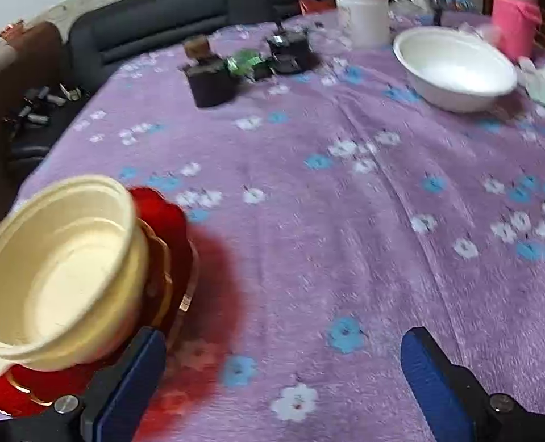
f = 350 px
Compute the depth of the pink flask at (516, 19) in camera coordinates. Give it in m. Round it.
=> 0.37 m
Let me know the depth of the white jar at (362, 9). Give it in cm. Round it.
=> 45 cm
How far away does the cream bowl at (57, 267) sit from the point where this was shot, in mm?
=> 230 mm
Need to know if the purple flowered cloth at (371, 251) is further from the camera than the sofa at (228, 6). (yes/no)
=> no
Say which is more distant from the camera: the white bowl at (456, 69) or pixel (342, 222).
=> the white bowl at (456, 69)
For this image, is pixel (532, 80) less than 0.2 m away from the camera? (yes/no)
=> no
